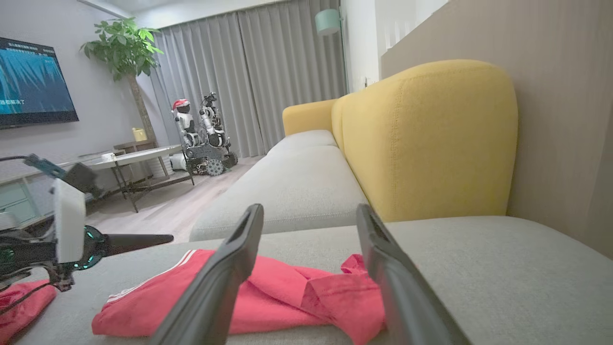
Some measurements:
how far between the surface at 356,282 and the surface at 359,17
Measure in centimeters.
249.1cm
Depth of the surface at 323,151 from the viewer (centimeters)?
142.1cm
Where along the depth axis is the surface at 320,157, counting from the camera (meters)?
1.251m
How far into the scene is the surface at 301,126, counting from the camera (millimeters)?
2836mm
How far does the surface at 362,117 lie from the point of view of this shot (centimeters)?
81.4cm
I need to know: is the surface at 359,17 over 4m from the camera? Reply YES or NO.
NO
